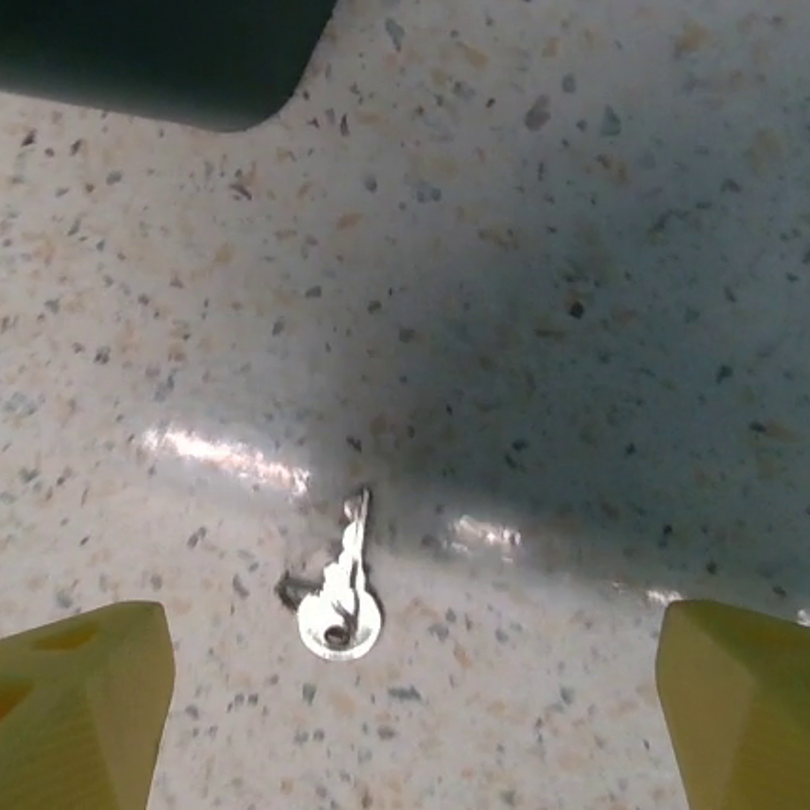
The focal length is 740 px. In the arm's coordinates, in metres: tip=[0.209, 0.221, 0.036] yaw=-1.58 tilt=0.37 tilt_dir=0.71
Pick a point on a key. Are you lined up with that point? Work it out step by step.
Key: pixel (341, 600)
Going straight down, the gripper lands at: (453, 550)
Error right in the image ≈ -0.019 m
Error up in the image ≈ -0.012 m
Image right, in the arm's axes = (cos(yaw), sin(yaw)) = (cos(-1.58), sin(-1.58)) = (-0.009, -1.000)
Image up, in the arm's axes = (-sin(yaw), cos(yaw)) = (1.000, -0.009)
Move = error right × image right + error up × image up = -0.019 × (-0.009, -1.000) + (-0.012) × (1.000, -0.009) = (-0.012, 0.019) m
Target = tip + move = (0.209, 0.221) + (-0.012, 0.019) = (0.197, 0.240) m
Distance to move = √((-0.012)² + 0.019²) = 0.022 m
Lined up (within 0.02 m)? 0.022 ≥ 0.02, so no
